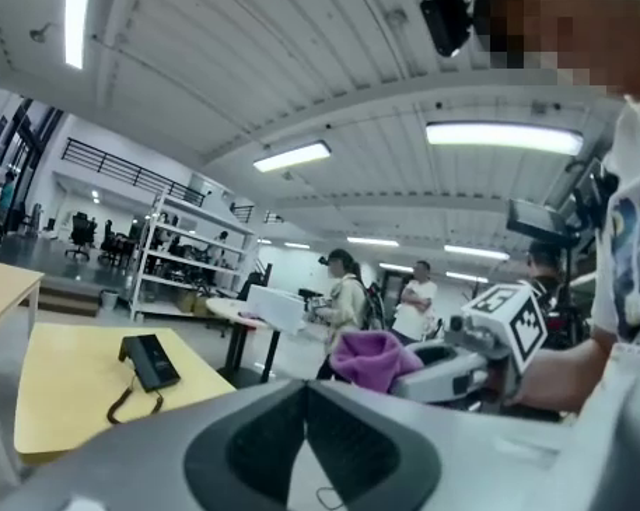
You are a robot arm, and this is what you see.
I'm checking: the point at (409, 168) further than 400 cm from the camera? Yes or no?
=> No
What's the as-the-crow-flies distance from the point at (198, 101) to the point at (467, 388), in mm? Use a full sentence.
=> The direct distance between the point at (198, 101) and the point at (467, 388) works out to 3172 mm.
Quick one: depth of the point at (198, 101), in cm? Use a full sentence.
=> The point at (198, 101) appears at a camera distance of 203.9 cm.
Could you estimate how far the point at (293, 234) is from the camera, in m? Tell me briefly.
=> The point at (293, 234) is at a depth of 5.486 m.
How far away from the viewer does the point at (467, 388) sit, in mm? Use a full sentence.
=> In this image, the depth of the point at (467, 388) is roughly 158 mm.
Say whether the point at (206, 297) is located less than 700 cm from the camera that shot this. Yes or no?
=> Yes
